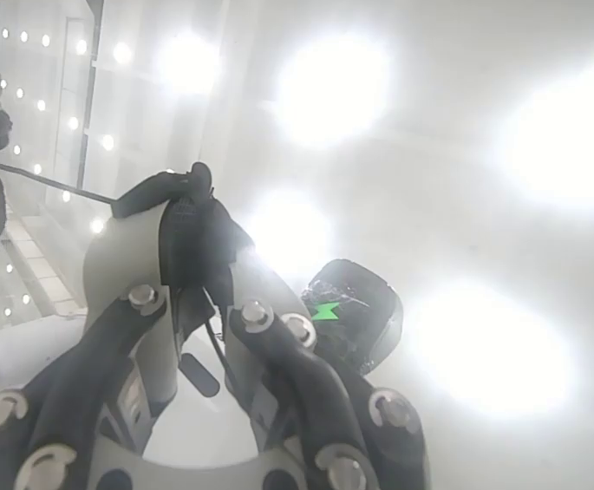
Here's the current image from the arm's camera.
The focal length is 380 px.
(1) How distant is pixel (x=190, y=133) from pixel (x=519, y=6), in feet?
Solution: 12.1
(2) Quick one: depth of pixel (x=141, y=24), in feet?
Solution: 17.1
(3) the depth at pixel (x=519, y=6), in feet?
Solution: 10.3
